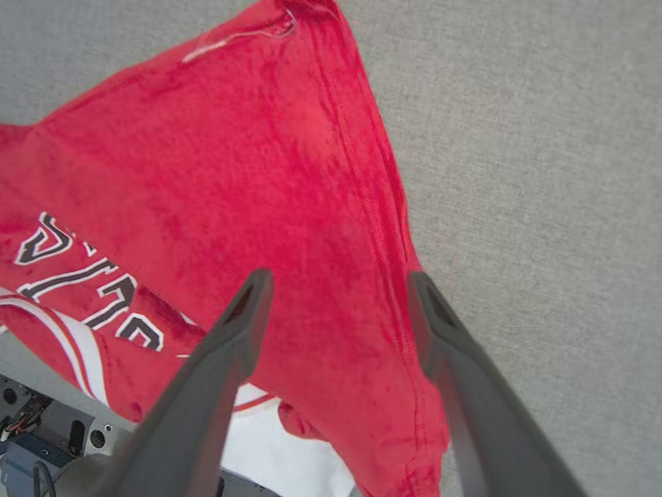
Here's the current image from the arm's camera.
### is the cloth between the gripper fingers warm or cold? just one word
unknown

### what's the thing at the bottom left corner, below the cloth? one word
machinery

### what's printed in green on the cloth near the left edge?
the lettering there is white with black outlines, not green.

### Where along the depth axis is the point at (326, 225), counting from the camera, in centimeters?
Approximately 18.6 cm.

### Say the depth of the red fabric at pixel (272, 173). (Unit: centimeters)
Approximately 18.5 cm.

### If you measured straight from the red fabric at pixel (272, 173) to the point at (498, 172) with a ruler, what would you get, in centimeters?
Approximately 12.2 cm.

